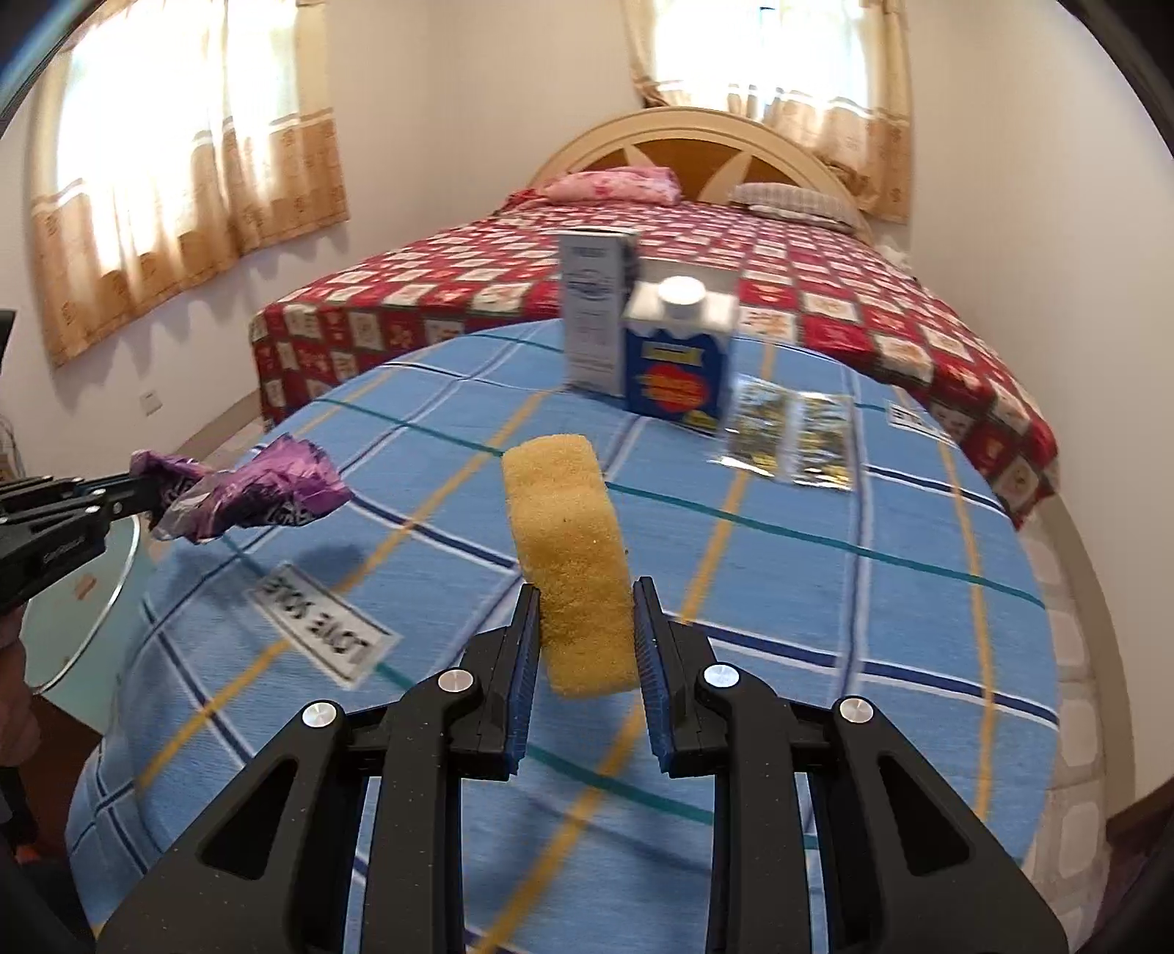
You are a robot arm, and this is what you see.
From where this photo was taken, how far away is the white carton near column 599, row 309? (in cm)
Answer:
31.2 cm.
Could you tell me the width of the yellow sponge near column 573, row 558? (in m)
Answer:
Maybe 0.027 m.
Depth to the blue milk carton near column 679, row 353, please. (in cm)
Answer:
I'd estimate 29.1 cm.
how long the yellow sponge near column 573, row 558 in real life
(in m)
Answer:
0.077 m.
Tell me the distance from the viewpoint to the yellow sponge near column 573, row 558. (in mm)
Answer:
Around 115 mm.
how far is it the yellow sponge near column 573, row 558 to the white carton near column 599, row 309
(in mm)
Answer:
The distance is about 245 mm.
